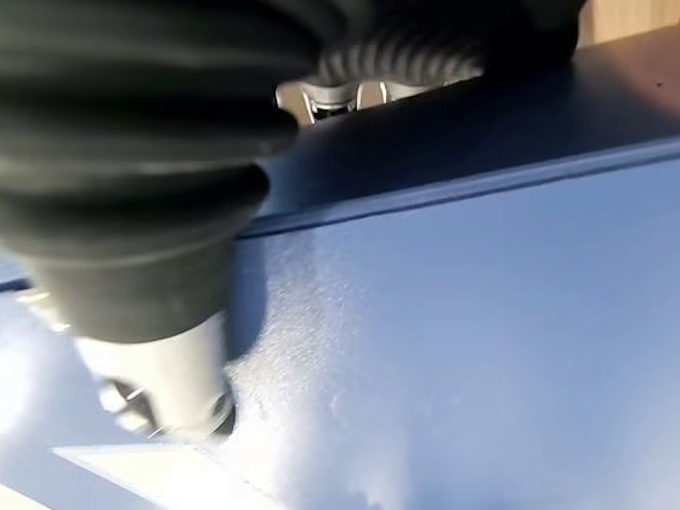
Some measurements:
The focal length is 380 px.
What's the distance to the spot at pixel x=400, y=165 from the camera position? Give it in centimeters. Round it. Approximately 11 centimeters
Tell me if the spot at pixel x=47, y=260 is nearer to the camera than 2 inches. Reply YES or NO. NO
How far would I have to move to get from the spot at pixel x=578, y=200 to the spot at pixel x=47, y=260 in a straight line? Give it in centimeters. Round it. Approximately 12 centimeters
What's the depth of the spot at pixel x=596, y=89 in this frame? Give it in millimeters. Approximately 120 millimeters
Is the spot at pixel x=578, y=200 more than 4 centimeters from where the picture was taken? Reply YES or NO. YES
